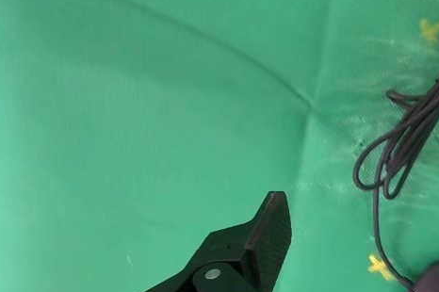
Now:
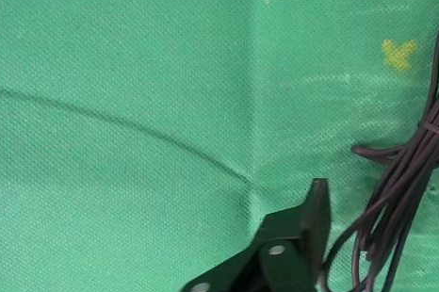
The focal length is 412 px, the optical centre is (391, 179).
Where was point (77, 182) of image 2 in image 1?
[188, 86]
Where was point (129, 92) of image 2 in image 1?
[238, 27]
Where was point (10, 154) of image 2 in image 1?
[147, 58]
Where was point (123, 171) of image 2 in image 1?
[223, 84]
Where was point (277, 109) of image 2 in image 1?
[339, 56]
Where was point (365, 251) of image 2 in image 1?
[385, 170]
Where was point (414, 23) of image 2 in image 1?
out of view
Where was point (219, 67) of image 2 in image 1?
[304, 19]
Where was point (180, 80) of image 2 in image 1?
[275, 24]
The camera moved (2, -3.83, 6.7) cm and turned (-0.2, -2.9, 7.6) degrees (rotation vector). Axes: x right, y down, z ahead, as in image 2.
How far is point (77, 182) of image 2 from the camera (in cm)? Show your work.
Match in image 1: (188, 86)
Lens distortion: small
With the camera's turn undone = (188, 86) rotated by (0.2, 2.9, -7.6) degrees = (203, 112)
Shift in x = 203 - 77 = 126 px
Pixels from centre = 203 - 391 = -188 px
Depth = (focal length · move right - pixels from centre · move ahead) / shift = (412 · 2 - (-188) · 6.7) / 126 = (824 - (-1259.6)) / 126 = 2083.6 / 126 = 16.5 cm
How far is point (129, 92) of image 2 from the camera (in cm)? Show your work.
Match in image 1: (238, 27)
Lens distortion: small
With the camera's turn undone = (238, 27) rotated by (0.2, 2.9, -7.6) degrees = (243, 48)
Shift in x = 243 - 129 = 114 px
Pixels from centre = 243 - 391 = -148 px
Depth = (focal length · move right - pixels from centre · move ahead) / shift = (412 · 2 - (-148) · 6.7) / 114 = (824 - (-991.6)) / 114 = 1815.6 / 114 = 15.9 cm
